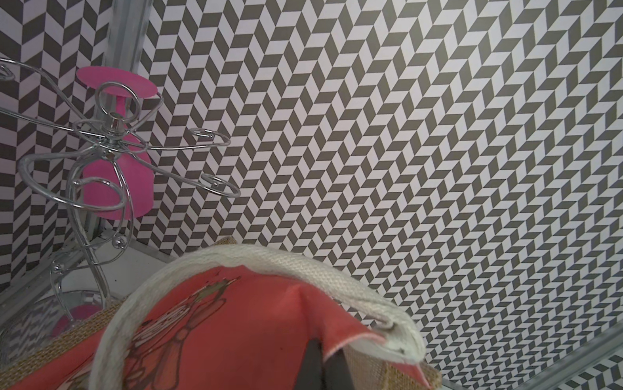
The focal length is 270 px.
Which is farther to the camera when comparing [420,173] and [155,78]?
[420,173]

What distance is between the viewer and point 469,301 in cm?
60.1

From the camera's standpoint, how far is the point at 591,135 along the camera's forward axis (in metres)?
0.440

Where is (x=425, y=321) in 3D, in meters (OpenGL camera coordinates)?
(0.269, -0.280, -0.631)

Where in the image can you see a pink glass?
(117, 183)

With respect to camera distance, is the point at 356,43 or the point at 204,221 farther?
the point at 204,221

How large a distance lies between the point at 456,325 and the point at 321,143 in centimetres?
52.1

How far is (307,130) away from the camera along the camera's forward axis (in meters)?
0.449

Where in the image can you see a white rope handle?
(277,266)

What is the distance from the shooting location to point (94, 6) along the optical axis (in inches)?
12.58

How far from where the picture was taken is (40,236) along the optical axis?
42.3 centimetres

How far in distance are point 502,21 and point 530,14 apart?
3.6 cm

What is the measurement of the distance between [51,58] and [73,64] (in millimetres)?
30

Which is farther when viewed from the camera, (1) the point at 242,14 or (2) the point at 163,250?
(2) the point at 163,250

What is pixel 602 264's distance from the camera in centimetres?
54.9

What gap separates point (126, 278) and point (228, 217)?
222 mm

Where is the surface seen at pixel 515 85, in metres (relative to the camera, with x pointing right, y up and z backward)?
(0.313, 0.158, -0.412)

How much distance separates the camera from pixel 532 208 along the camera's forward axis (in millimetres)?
500

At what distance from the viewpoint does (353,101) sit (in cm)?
42.8

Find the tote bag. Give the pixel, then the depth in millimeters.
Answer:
(220,352), 94 millimeters
